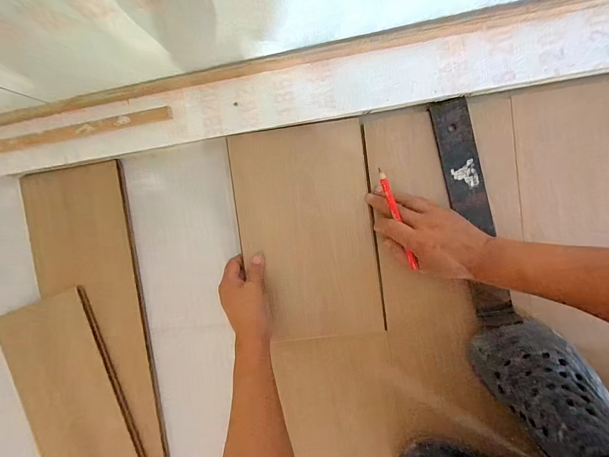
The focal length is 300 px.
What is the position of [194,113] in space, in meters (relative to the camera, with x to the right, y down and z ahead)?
(-0.167, -0.174, 0.453)

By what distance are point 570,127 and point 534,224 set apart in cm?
13.9

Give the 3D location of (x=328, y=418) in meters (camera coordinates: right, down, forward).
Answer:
(0.039, 0.314, 0.493)

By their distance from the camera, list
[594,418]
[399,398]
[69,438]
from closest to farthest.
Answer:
[594,418], [399,398], [69,438]

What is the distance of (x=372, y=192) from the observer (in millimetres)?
454

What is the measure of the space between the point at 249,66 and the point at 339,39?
0.13 meters

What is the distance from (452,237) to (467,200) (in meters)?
0.08

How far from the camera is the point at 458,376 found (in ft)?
1.50

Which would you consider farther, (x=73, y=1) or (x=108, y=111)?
(x=108, y=111)

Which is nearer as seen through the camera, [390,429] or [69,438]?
[390,429]

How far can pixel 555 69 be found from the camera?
0.39m

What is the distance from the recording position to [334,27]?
1.338 feet

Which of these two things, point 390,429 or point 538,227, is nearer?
point 538,227

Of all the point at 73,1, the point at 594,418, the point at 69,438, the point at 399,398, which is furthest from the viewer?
the point at 69,438

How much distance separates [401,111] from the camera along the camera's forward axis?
435mm

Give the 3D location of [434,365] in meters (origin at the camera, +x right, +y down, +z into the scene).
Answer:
(0.201, 0.211, 0.463)

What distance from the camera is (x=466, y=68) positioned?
40.2cm

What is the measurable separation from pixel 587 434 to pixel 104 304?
0.73 meters

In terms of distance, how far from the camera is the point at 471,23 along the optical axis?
1.290 ft

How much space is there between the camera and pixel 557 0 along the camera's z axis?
0.38 metres

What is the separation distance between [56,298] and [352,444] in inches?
22.74

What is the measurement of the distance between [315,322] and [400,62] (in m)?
0.40

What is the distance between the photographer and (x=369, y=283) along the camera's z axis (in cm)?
46.4
